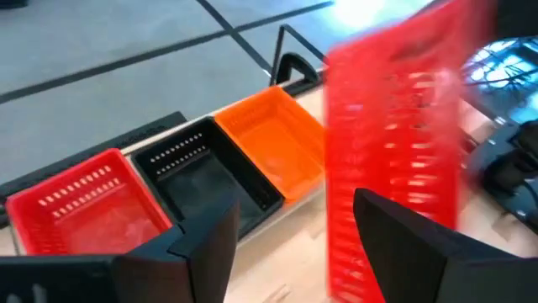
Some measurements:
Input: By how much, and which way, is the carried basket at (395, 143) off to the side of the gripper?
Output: 4.3 cm right
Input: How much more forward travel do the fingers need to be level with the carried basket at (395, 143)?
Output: 1.5 cm
